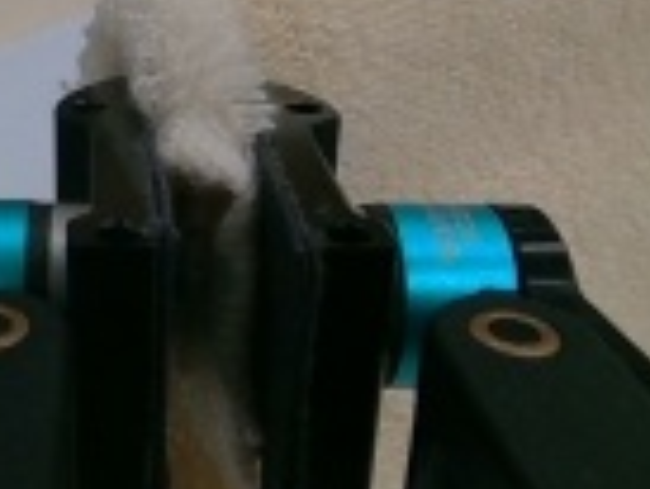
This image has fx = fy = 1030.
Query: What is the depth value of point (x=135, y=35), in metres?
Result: 0.118 m
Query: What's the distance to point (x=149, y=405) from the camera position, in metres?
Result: 0.085 m
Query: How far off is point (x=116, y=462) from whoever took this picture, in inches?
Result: 3.3 in
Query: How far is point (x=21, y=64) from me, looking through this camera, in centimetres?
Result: 29.2 cm
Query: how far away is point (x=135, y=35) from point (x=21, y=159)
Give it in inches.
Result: 6.6 in
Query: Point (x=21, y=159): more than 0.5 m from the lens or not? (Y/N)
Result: N
